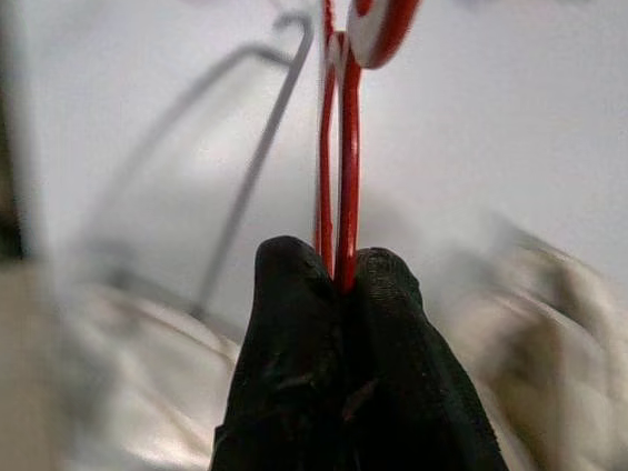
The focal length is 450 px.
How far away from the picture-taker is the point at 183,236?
199mm

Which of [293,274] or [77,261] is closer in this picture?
[293,274]

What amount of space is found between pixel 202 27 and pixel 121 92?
0.05 metres

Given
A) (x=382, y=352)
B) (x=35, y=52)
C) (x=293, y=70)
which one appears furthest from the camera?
(x=293, y=70)

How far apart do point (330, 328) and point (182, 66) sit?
0.17 meters

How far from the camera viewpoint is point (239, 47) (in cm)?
21.8

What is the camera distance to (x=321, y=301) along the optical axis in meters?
0.07

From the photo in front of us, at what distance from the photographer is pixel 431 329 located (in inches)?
2.83

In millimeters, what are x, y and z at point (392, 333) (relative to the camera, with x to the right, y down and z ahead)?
(12, 15, 68)

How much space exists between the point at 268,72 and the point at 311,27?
4.0cm

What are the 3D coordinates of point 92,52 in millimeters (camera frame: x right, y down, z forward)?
(-92, -76, 181)

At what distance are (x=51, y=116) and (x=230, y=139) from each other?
2.99 inches

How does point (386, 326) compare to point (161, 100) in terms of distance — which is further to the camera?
point (161, 100)

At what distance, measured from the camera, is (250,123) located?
0.22 meters

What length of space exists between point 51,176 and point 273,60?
0.12 meters

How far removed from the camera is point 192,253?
0.657 feet

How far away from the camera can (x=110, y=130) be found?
7.26 inches

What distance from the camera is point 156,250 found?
0.19 m

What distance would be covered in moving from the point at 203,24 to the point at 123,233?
4.16 inches

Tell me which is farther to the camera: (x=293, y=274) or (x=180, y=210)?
(x=180, y=210)

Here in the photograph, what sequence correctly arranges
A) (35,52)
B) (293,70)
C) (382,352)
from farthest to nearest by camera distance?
(293,70)
(35,52)
(382,352)

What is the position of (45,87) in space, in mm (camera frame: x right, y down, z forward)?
(-106, -58, 171)

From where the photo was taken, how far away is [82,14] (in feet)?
0.59
